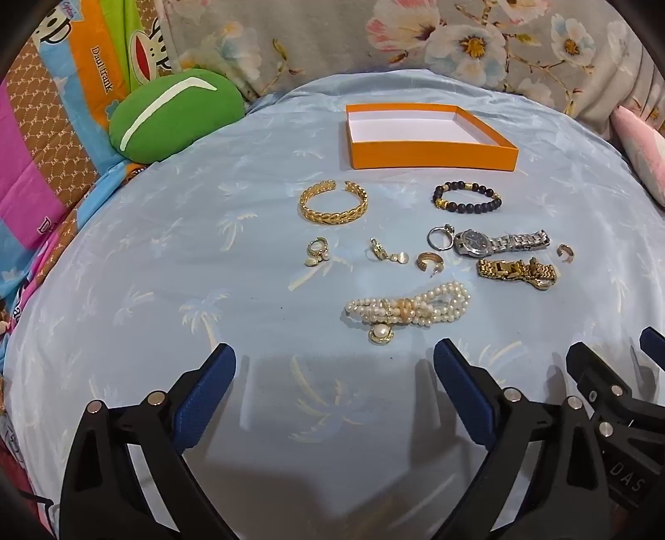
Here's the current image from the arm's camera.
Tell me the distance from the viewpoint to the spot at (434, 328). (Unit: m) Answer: About 0.130 m
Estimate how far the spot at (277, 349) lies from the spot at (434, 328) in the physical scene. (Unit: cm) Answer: About 8.7 cm
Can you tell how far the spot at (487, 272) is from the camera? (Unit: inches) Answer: About 5.8 in
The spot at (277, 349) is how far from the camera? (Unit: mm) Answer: About 134 mm
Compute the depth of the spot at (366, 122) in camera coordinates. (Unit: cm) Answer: About 38.1 cm
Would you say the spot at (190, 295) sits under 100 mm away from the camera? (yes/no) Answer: No
